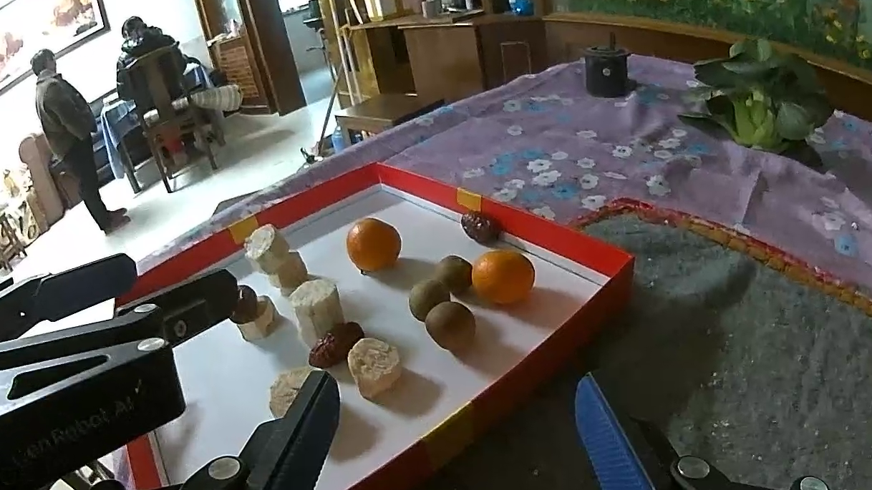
Operator: Wider than 1 cm? I mean the round brown fruit seen at (448, 322). Answer yes or no.
Robot: Yes.
Operator: How far is the purple flowered cloth seen at (806, 212) from the small brown fruit seen at (452, 270)? Use cm. Leave out the unit.
Robot: 29.7
Operator: Checking: how far is the small brown fruit seen at (452, 270) from my camera right now? Use cm. Leave out the unit.
Robot: 24.6
